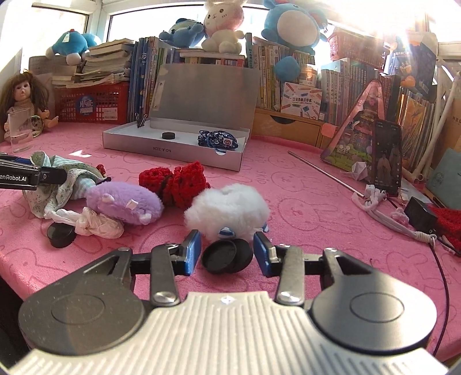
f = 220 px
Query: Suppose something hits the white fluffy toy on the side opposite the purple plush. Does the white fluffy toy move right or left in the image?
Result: left
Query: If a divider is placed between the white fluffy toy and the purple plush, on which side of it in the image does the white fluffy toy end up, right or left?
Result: right
